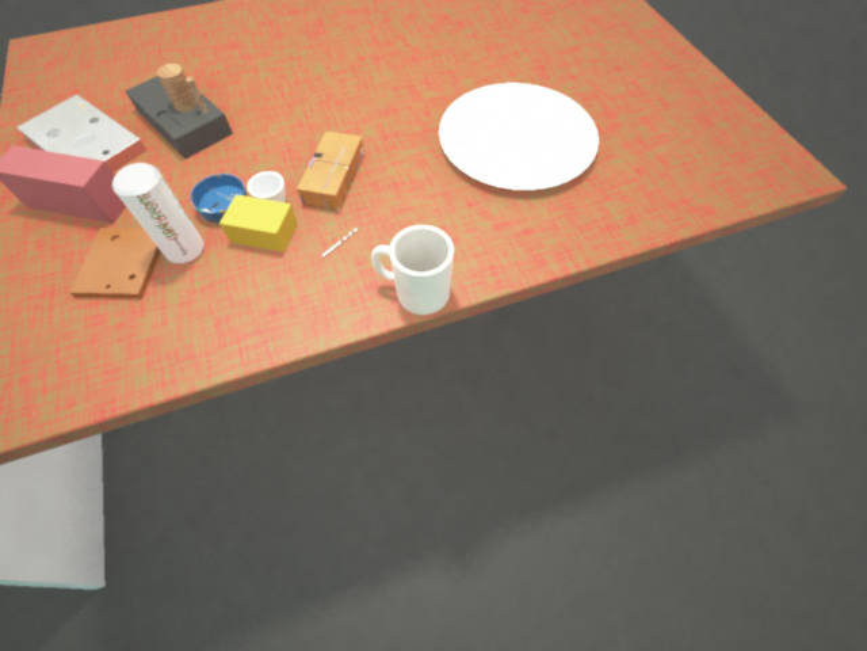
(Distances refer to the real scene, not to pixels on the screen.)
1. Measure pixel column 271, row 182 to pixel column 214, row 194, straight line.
9.2 centimetres
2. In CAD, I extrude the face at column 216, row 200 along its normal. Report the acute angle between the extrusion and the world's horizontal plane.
90°
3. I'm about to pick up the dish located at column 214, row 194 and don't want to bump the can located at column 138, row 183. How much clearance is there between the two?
2.5 centimetres
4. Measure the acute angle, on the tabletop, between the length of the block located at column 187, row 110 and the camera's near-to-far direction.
43°
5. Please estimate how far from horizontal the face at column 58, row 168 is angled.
0°
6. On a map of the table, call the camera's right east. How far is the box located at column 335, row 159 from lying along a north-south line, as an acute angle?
13°
